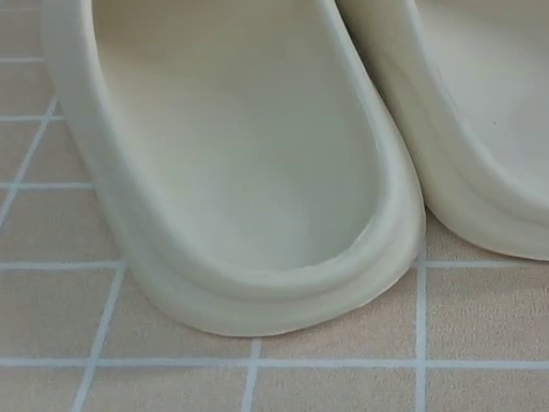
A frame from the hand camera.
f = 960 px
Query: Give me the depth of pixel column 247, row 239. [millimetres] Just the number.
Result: 293
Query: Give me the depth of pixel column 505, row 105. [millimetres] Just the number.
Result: 325
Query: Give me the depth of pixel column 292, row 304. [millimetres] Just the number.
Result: 270
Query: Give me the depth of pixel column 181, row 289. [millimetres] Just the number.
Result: 279
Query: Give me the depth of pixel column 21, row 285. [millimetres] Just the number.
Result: 315
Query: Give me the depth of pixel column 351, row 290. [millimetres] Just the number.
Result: 273
